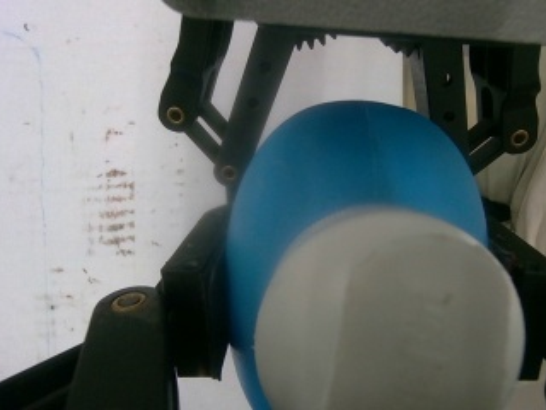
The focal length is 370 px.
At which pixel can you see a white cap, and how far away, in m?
[389,315], 0.053 m

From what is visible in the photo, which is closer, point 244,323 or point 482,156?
point 244,323

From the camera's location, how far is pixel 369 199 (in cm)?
6.3

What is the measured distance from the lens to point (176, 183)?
1.037 ft

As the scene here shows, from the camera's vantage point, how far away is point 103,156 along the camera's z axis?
321 millimetres

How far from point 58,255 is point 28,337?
0.247 feet

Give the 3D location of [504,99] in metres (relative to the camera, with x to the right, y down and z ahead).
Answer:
(0.058, -0.027, 0.088)

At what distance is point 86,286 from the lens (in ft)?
1.069

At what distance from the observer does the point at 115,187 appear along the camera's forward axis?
0.321 metres

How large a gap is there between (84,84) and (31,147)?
0.228 feet

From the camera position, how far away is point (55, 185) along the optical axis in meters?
0.325

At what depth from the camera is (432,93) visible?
89 millimetres

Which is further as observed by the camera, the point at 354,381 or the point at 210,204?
the point at 210,204

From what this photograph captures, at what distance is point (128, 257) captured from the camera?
0.321 m

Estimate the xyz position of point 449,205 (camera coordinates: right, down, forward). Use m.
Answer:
(0.033, 0.000, 0.067)

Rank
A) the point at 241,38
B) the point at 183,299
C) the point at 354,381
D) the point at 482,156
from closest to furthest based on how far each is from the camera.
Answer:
the point at 354,381
the point at 183,299
the point at 482,156
the point at 241,38

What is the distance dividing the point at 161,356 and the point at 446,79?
85mm
